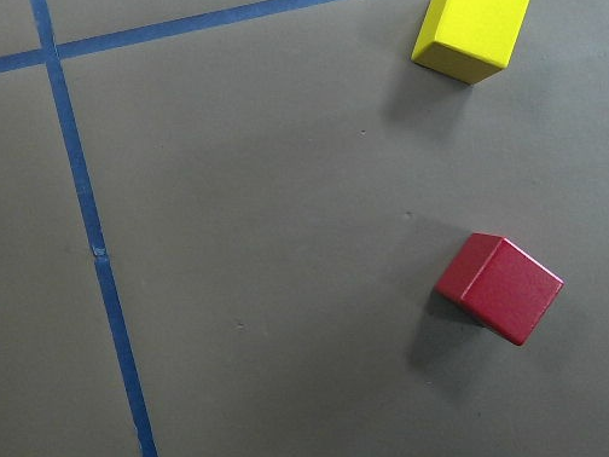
Range to the yellow block at column 465, row 41 in inches?
13.4 inches
Determine whether the red block at column 493, row 278 is wider than 4 inches.
no
How far from the camera would you say the red block at column 493, row 278 is in inches?
13.4 inches
